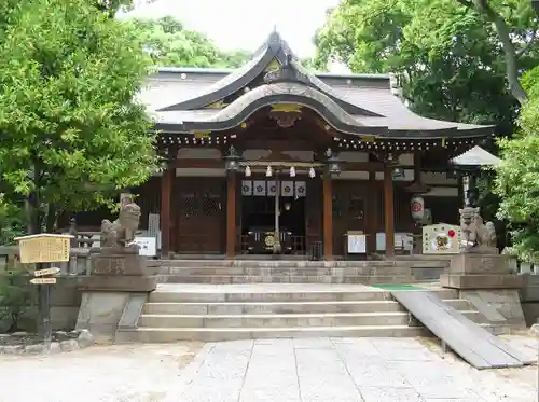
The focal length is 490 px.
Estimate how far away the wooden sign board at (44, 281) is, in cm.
759.0
